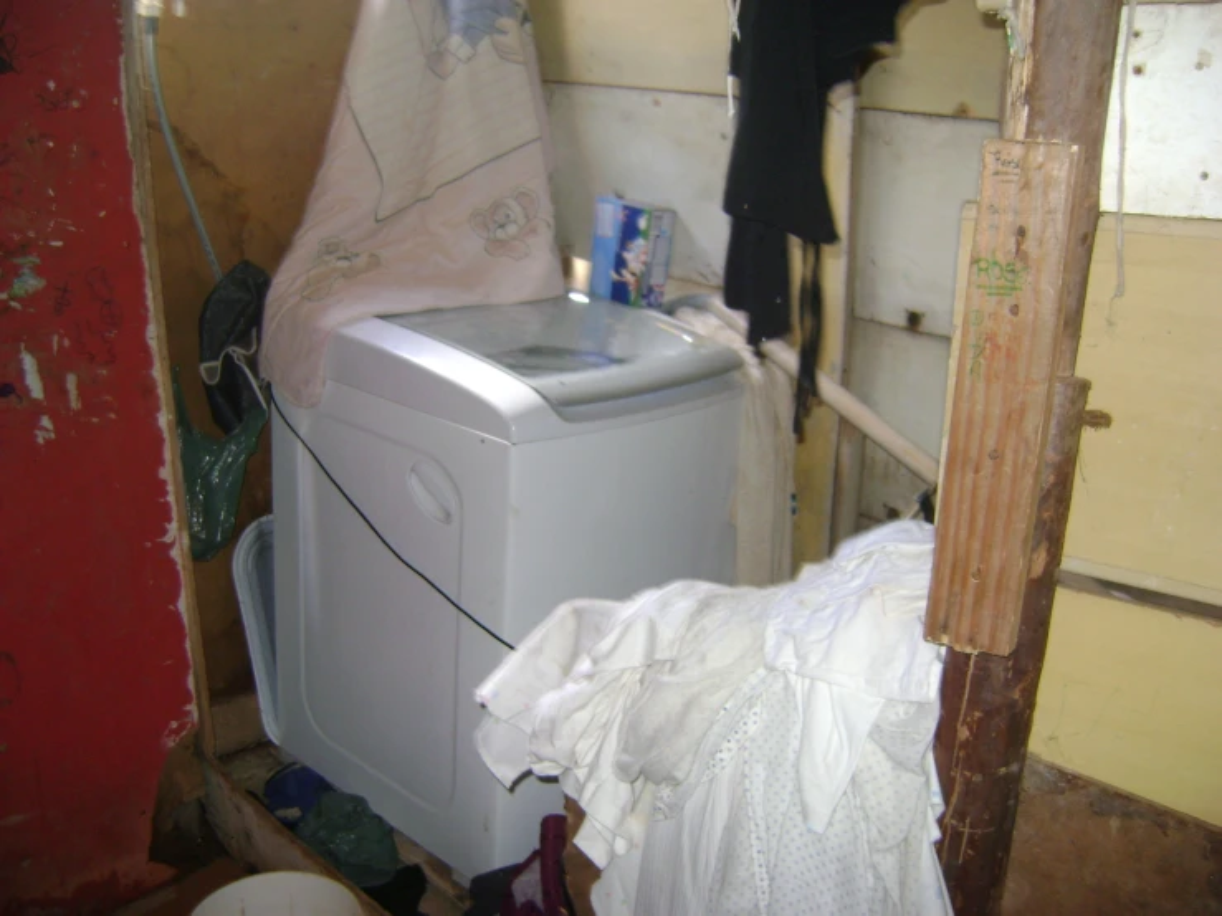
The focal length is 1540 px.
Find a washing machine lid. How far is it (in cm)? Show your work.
Location: (577, 346)
Opposite edges: (386, 319), (736, 366)
Size in the image = sqrt((736 - 386)**2 + (366 - 319)**2) = 353 px
Actual size ~ 57.2 cm
Distance from the camera = focal length * actual size / size in the image = 1540 * 57.2 / 353 = 249.5 cm
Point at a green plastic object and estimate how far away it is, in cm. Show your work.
Location: (214, 475)
Opposite edges: (176, 367), (209, 559)
Size in the image = sqrt((209 - 176)**2 + (559 - 367)**2) = 195 px
Actual size ~ 34.7 cm
Distance from the camera = focal length * actual size / size in the image = 1540 * 34.7 / 195 = 274.0 cm
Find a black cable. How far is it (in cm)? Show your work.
Location: (377, 531)
Opposite edges: (272, 395), (510, 650)
Size in the image = sqrt((510 - 272)**2 + (650 - 395)**2) = 349 px
Actual size ~ 54.9 cm
Distance from the camera = focal length * actual size / size in the image = 1540 * 54.9 / 349 = 242.3 cm
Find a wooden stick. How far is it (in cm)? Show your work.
Location: (835, 399)
Opposite edges: (700, 296), (935, 475)
Size in the image = sqrt((935 - 700)**2 + (475 - 296)**2) = 295 px
Actual size ~ 48.4 cm
Distance from the camera = focal length * actual size / size in the image = 1540 * 48.4 / 295 = 252.7 cm
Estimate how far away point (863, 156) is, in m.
2.541
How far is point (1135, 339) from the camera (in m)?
1.608
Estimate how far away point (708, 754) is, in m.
1.809
